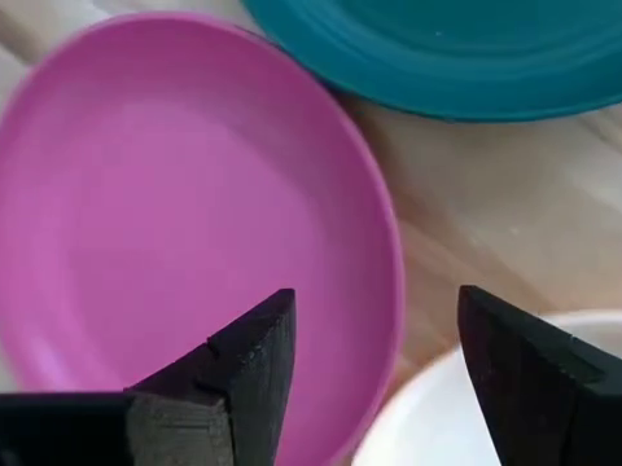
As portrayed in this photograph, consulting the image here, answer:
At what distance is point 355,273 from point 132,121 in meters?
0.12

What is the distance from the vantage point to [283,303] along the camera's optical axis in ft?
0.31

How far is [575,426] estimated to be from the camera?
58mm

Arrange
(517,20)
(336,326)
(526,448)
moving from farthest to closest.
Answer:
1. (336,326)
2. (517,20)
3. (526,448)

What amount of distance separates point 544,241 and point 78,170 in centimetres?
21.0

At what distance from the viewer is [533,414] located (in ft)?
0.23

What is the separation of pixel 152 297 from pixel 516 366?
174mm

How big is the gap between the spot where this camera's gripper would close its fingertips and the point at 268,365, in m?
0.04

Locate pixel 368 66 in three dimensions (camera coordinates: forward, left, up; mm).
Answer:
(145, -20, 58)

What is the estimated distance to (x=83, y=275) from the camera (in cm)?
21.9

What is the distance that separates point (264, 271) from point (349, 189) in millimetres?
53

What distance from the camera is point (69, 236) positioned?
0.718ft

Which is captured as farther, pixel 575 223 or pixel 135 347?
pixel 135 347

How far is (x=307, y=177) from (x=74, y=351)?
0.529 feet

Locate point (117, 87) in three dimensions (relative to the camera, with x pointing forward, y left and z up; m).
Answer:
(0.197, 0.088, 0.067)

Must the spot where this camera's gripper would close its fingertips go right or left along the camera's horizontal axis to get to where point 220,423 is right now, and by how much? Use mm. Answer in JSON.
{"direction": "left", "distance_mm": 29}

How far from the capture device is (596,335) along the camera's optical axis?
128 mm

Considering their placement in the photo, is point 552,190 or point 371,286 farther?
point 371,286

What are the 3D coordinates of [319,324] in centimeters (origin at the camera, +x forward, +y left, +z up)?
(17.7, -0.4, -3.9)

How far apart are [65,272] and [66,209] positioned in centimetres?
3.3

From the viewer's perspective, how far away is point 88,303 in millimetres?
220

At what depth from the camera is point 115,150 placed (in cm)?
20.2

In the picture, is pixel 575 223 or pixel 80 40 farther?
pixel 80 40

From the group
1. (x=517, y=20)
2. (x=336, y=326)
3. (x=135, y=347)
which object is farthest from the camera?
(x=135, y=347)

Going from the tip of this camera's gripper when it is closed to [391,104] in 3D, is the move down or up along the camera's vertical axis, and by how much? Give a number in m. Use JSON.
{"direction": "up", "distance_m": 0.059}

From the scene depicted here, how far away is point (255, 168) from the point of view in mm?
178

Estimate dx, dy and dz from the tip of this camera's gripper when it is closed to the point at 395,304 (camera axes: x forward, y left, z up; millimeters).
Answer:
(45, -14, -8)
